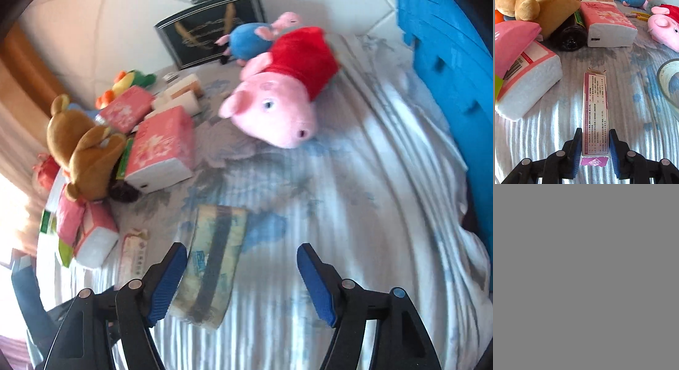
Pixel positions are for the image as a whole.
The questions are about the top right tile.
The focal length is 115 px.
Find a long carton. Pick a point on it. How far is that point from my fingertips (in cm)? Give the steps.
Where the fingertips would meet: pixel (594, 132), depth ≈ 13.1 cm
Long carton: pixel (595, 111), depth ≈ 11.7 cm
Forward = object depth - fingertip depth = 11.7 - 13.1 = -1.4 cm
Right of the fingertips ≈ 0.1 cm
Down from the fingertips ≈ -2.6 cm
Distance = sqrt(forward^2 + right^2 + down^2) = sqrt((-1.4)^2 + 0.1^2 + (-2.6)^2) = 3.0 cm
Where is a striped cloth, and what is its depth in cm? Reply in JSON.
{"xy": [501, 154], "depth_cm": 9.5}
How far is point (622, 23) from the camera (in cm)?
15.3
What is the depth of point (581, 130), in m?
0.109
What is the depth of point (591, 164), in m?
0.104
